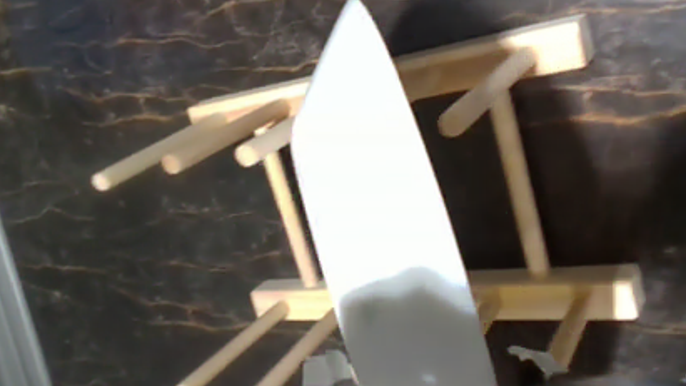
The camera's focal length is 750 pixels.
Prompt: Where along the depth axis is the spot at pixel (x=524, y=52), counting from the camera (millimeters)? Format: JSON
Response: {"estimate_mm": 317}

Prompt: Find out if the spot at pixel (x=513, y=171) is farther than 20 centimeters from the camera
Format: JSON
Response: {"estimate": true}

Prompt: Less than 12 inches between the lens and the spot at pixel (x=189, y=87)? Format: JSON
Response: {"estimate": false}

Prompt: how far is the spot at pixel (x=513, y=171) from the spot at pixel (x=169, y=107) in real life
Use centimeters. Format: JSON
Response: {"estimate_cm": 20.9}

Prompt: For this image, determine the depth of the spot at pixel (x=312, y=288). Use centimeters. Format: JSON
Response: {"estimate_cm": 42.6}

